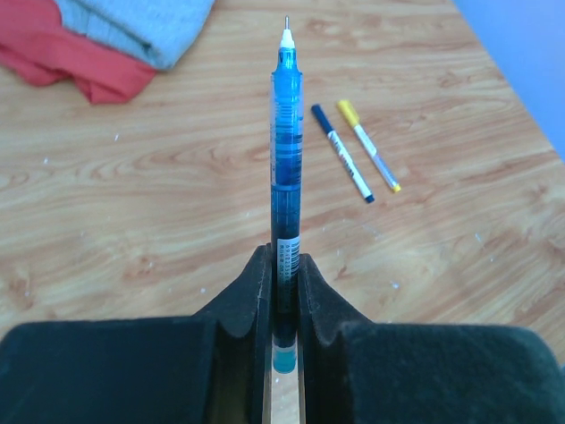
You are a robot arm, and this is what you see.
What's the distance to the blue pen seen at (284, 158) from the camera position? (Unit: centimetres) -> The camera is 10.3 centimetres from the blue pen seen at (284, 158).
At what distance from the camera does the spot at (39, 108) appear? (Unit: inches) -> It's roughly 13.1 inches from the lens.
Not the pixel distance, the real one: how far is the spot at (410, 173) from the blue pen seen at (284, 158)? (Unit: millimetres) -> They're about 396 millimetres apart.
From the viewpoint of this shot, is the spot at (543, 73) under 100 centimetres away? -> yes
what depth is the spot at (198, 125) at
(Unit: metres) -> It's about 0.383 metres away.
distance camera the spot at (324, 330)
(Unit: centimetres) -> I'd say 7.0 centimetres.
